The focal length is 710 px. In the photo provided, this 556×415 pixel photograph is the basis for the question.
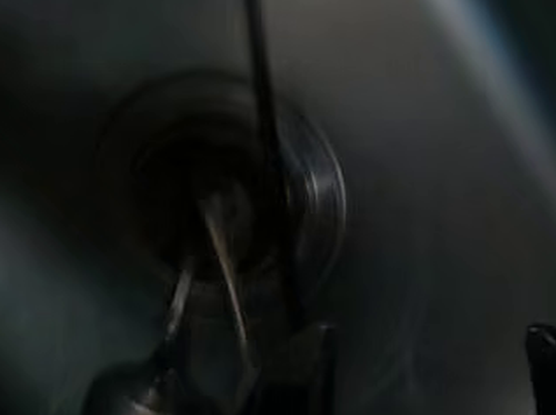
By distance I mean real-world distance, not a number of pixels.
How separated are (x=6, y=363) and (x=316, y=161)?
151 millimetres

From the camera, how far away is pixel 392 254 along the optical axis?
1.057 feet

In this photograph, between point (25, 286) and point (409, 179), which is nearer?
point (25, 286)

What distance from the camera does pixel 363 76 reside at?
336 mm

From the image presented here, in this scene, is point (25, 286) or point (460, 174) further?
point (460, 174)

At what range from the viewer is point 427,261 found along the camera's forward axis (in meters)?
0.32

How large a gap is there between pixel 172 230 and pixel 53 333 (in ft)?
0.21

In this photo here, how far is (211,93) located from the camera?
1.049 feet

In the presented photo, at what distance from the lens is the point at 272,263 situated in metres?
0.31

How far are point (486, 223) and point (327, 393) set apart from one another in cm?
26.1

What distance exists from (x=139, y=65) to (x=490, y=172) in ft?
0.55

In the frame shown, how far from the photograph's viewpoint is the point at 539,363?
0.10m

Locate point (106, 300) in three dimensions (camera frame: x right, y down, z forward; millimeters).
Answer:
(-64, 35, 277)

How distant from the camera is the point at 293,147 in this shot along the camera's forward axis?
1.064 ft

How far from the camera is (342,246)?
31.9 cm

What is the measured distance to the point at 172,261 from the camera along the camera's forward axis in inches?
11.61

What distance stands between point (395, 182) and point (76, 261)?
14.4 centimetres

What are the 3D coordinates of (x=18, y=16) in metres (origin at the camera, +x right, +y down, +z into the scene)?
(-0.099, -0.073, 0.293)

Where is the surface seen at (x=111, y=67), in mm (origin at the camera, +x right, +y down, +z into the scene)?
(-67, -57, 305)

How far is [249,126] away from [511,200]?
13.0 cm

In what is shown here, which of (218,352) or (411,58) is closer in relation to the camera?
(218,352)
